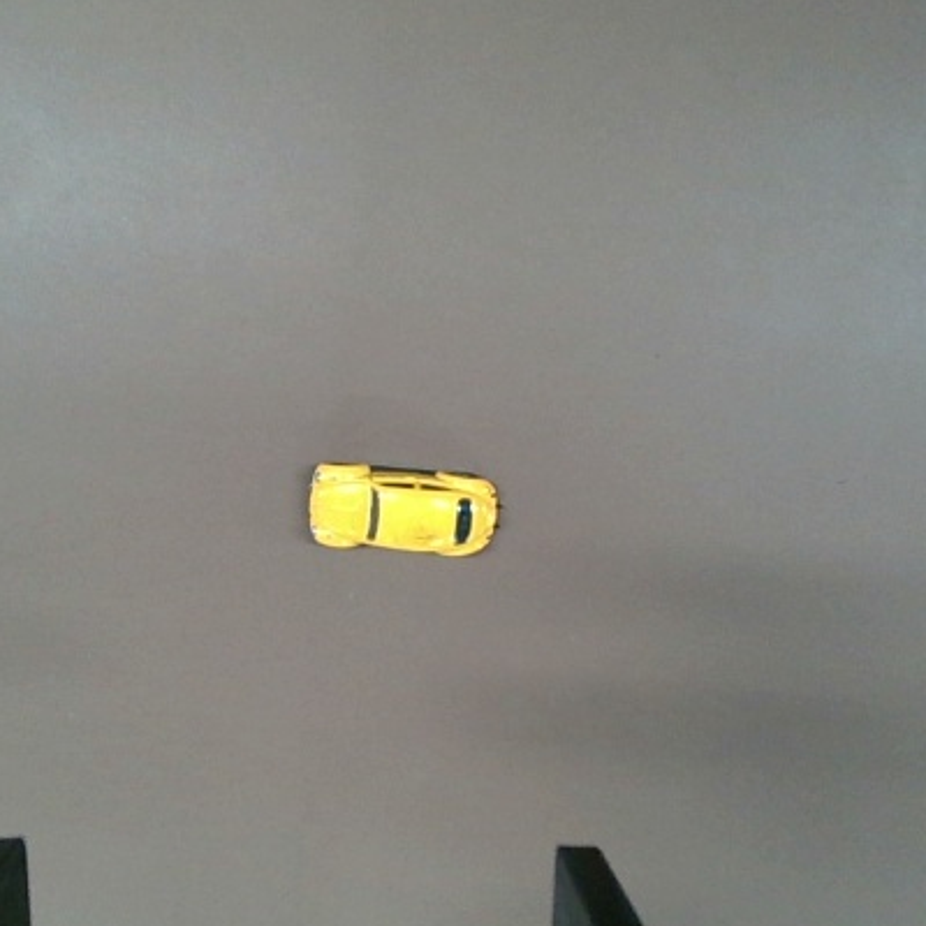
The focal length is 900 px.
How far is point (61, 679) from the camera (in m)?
0.562
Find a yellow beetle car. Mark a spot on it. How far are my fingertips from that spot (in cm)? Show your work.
Where the fingertips would meet: pixel (298, 864), depth ~ 16.4 cm
Yellow beetle car: pixel (364, 505), depth ~ 49.7 cm
Forward = object depth - fingertip depth = 49.7 - 16.4 = 33.3 cm
Right of the fingertips ~ 1.5 cm
Down from the fingertips ~ -7.8 cm
Distance = sqrt(forward**2 + right**2 + down**2) = sqrt(33.3**2 + 1.5**2 + (-7.8)**2) = 34.2 cm
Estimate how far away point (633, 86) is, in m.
0.467
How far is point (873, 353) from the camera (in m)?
0.490
